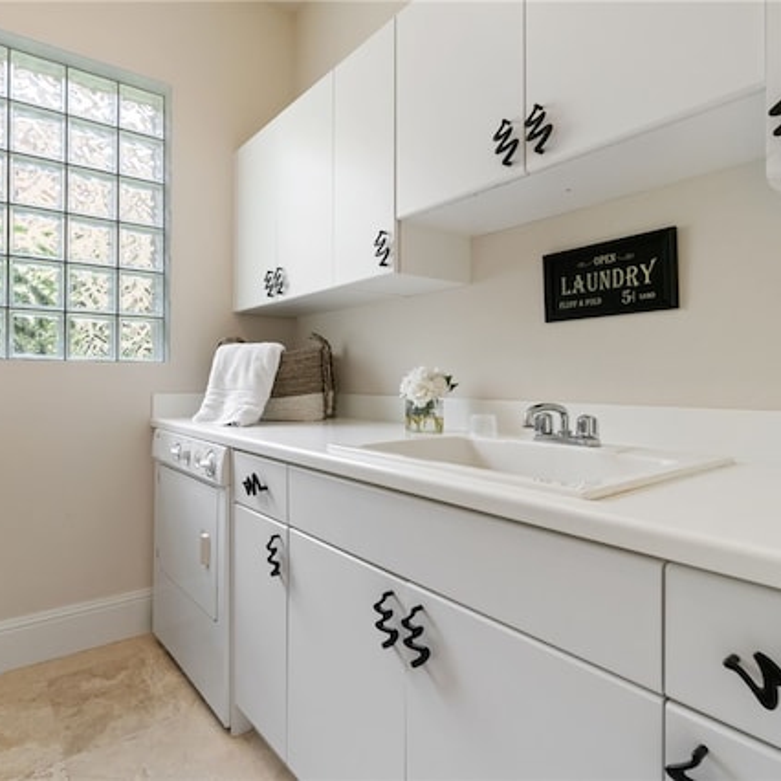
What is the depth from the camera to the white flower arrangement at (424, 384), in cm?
152.6
